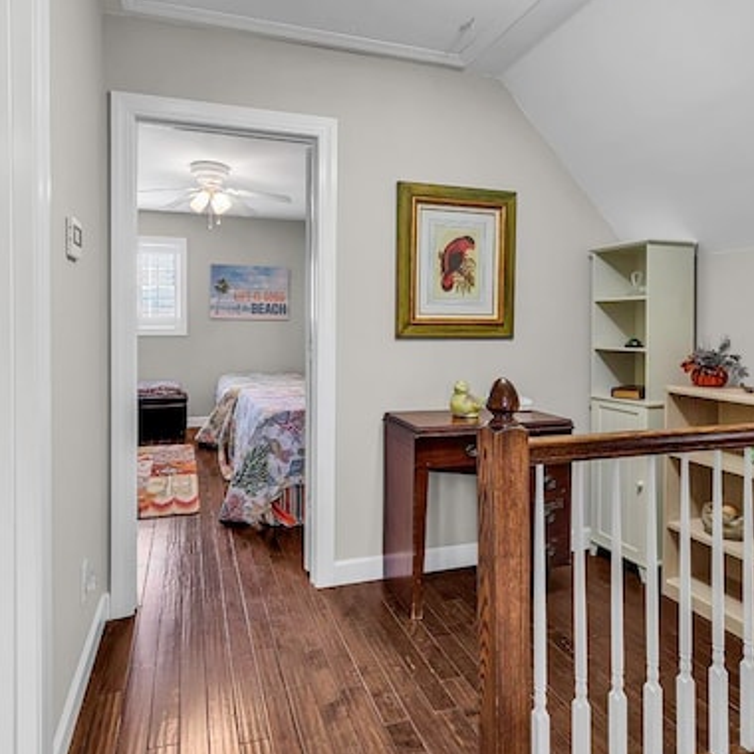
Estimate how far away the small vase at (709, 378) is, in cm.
278.4
